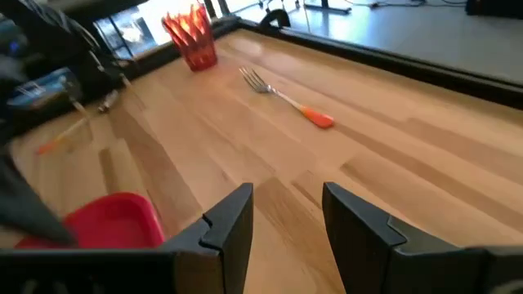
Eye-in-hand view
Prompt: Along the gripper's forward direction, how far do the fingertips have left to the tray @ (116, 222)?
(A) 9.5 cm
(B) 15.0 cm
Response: B

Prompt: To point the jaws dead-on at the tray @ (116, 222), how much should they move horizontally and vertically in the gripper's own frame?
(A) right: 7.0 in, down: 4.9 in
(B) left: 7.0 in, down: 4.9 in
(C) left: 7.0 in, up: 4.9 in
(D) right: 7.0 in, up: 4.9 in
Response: B

